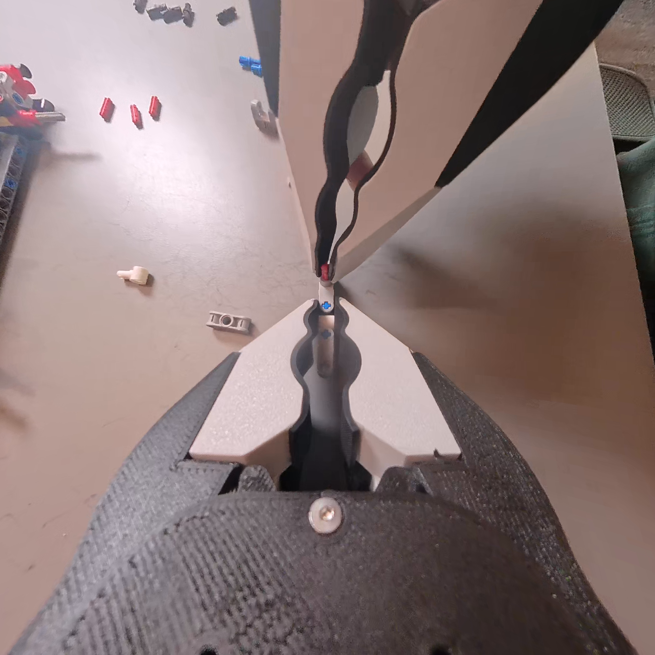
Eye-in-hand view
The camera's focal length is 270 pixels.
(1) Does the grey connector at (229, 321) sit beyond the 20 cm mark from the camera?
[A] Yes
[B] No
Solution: [B] No
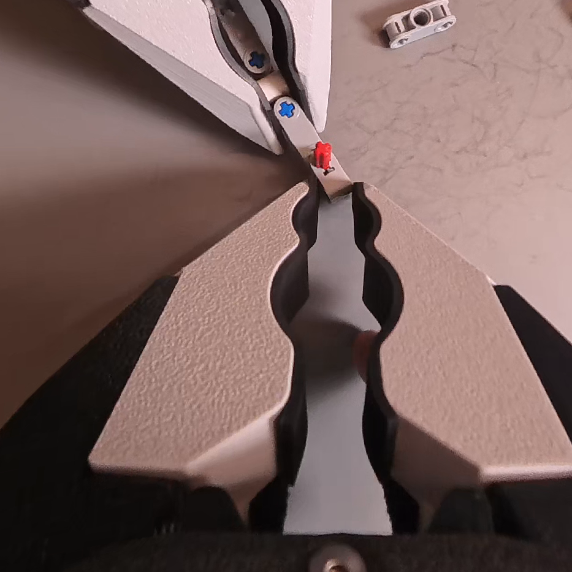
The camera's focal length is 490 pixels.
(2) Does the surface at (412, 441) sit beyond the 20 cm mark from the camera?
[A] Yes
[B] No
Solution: [B] No
